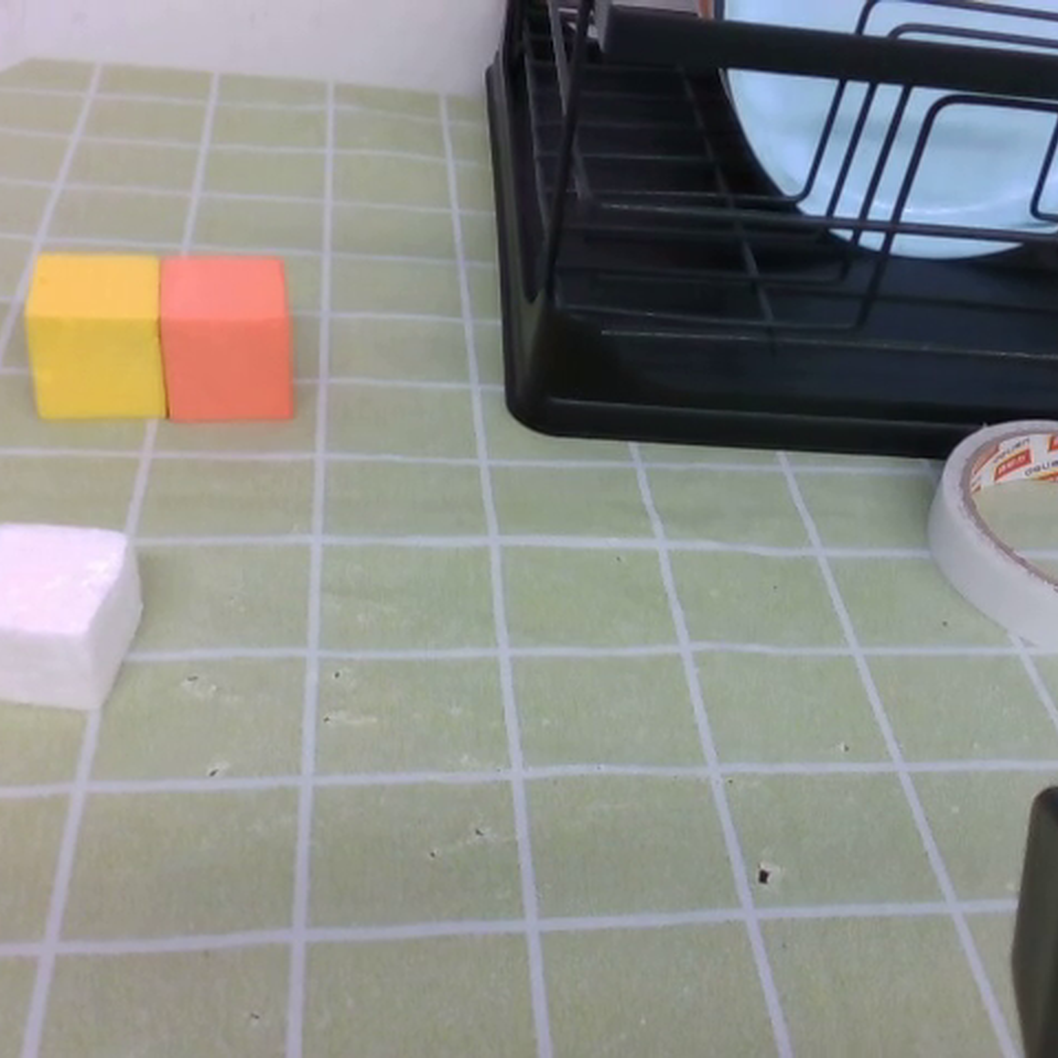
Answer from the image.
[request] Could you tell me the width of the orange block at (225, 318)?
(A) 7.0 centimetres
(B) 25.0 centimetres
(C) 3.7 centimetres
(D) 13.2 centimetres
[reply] (C) 3.7 centimetres
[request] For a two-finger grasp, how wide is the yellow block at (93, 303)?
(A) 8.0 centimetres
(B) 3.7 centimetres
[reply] (B) 3.7 centimetres
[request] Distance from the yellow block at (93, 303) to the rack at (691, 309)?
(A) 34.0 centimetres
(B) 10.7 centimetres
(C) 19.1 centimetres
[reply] (C) 19.1 centimetres
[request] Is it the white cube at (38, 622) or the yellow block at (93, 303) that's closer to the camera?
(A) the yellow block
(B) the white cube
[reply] (B) the white cube
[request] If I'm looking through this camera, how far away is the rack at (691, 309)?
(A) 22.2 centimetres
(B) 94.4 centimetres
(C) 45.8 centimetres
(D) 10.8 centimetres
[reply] (C) 45.8 centimetres
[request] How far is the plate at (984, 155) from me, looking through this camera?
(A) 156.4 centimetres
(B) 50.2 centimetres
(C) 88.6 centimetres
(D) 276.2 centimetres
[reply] (B) 50.2 centimetres
